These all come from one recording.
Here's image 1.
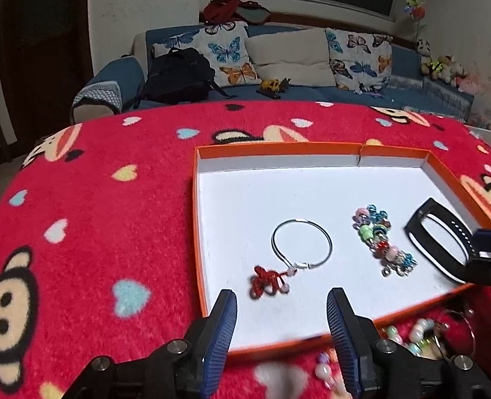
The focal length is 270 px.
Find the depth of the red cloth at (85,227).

Approx. 22.1 centimeters

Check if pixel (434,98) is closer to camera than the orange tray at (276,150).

No

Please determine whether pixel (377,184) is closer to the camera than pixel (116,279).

No

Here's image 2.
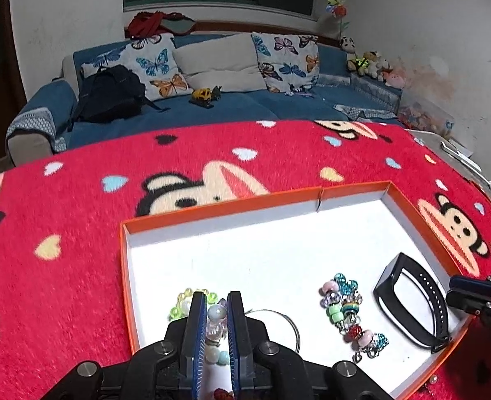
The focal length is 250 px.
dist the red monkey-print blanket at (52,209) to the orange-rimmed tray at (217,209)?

Approx. 18.7 centimeters

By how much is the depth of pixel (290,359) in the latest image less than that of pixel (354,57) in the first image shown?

153.5 centimeters

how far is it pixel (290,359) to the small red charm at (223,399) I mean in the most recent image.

Approx. 7.5 centimeters

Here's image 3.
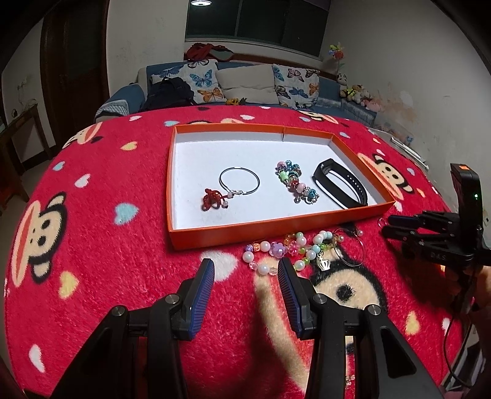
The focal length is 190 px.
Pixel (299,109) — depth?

Approx. 160.1 centimeters

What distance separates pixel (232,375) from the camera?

Approx. 9.8 centimeters

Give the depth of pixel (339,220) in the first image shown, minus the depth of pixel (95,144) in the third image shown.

-3.8 centimeters

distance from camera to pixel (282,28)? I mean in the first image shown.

Approx. 157.3 centimeters

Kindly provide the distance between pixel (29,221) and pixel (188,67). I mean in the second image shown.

Approx. 152.5 centimeters

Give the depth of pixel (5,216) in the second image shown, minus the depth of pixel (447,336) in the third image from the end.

5.9 centimeters

